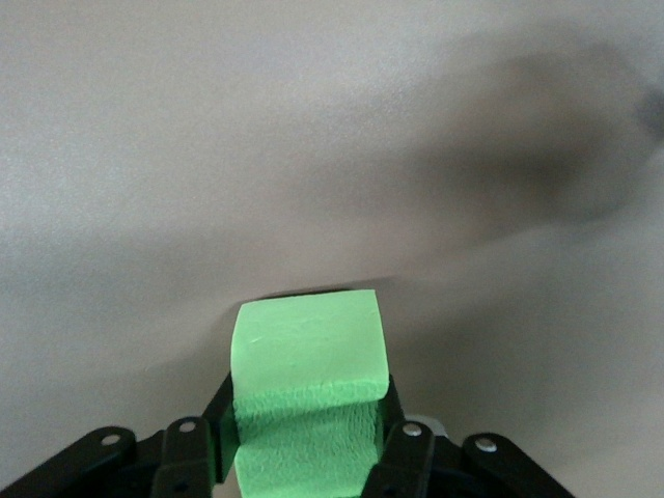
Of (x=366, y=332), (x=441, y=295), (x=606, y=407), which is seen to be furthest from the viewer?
(x=606, y=407)

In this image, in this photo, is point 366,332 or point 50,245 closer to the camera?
point 366,332

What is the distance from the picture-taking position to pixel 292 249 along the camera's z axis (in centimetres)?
19.0

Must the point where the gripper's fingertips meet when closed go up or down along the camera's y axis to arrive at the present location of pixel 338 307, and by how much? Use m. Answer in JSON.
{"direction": "up", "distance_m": 0.040}

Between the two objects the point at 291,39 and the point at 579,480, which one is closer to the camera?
the point at 291,39

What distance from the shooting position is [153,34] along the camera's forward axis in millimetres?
165

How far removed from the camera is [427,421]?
0.217 meters

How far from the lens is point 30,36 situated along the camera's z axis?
0.519ft

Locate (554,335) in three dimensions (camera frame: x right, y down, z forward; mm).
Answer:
(123, 46, 224)

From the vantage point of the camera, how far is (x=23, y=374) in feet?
0.589

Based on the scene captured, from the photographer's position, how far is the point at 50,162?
0.167m

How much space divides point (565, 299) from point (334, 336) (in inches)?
5.79

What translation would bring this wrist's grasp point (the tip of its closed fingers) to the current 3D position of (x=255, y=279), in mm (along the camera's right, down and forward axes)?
(-27, -50, 26)

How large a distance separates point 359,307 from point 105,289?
11.4cm

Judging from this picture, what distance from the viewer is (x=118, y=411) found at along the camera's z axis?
0.190 m

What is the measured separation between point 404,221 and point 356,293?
1.86 inches

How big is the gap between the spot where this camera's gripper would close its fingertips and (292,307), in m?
0.041

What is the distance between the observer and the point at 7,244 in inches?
6.67

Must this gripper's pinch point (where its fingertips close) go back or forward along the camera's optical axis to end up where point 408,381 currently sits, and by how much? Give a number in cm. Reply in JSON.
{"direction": "forward", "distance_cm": 4.9}

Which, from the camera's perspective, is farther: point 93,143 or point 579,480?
point 579,480

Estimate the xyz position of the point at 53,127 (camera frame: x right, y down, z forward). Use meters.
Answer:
(-0.117, -0.052, 0.165)

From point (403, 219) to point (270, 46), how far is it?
98 millimetres

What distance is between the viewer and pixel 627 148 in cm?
21.2

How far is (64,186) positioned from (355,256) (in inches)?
5.15

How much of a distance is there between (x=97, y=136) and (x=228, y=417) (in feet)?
0.419

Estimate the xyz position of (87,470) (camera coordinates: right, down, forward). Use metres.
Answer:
(-0.059, 0.052, 0.095)

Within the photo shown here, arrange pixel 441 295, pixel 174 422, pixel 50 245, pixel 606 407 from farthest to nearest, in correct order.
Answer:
1. pixel 606 407
2. pixel 441 295
3. pixel 50 245
4. pixel 174 422
